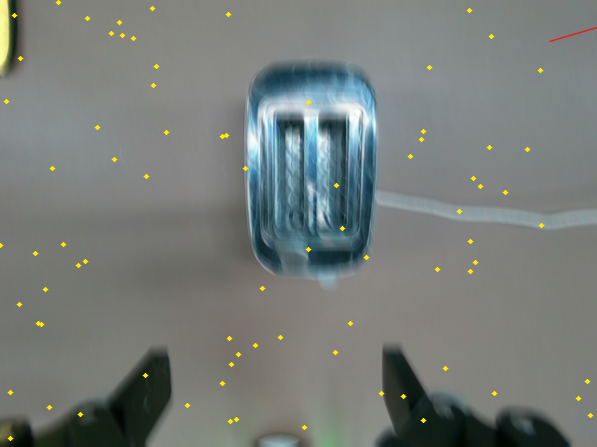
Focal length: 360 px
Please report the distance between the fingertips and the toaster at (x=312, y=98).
About 31.8 centimetres.
